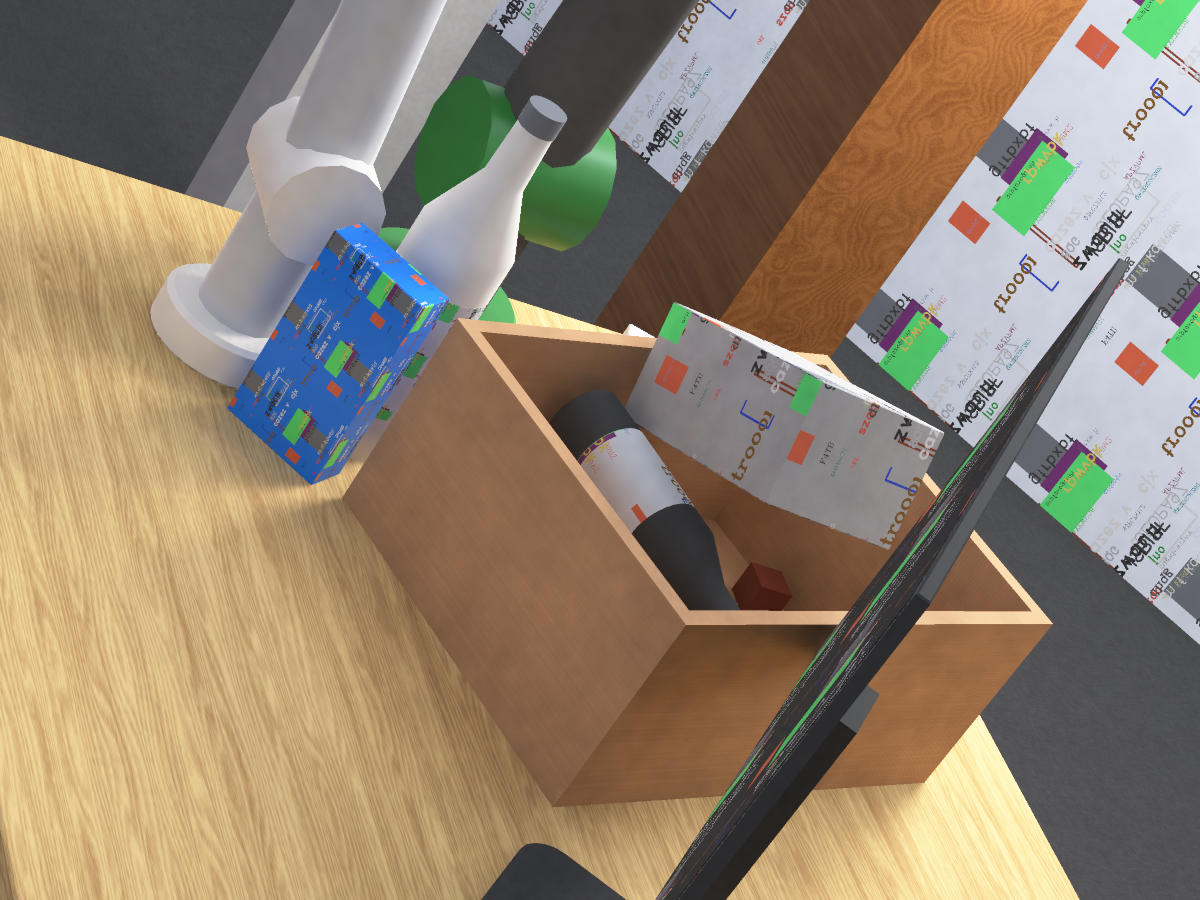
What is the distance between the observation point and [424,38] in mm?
2031

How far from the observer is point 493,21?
5269mm

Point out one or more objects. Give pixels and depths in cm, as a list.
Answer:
- box [337,353]: 206.5 cm

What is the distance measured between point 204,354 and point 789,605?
51.4 centimetres

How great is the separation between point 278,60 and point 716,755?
6.435 feet

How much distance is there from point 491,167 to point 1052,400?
293.6 centimetres

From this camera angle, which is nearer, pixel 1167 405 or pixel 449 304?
pixel 449 304

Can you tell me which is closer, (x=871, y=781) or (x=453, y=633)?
(x=453, y=633)

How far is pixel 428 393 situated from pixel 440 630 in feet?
0.54

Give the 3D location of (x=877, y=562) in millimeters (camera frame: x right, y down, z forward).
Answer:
(213, 86, 2261)

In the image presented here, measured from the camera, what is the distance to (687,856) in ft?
5.43

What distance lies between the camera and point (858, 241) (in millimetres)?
3489

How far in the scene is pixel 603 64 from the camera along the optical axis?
7.287ft

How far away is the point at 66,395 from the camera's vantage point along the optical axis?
6.632ft

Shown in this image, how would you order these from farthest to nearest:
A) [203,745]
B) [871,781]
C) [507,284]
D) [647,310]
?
[507,284] → [647,310] → [871,781] → [203,745]

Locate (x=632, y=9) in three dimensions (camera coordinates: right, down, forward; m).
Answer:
(0.024, -0.328, 2.194)

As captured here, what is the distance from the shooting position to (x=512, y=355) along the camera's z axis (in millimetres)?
2075

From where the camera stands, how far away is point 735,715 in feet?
6.55
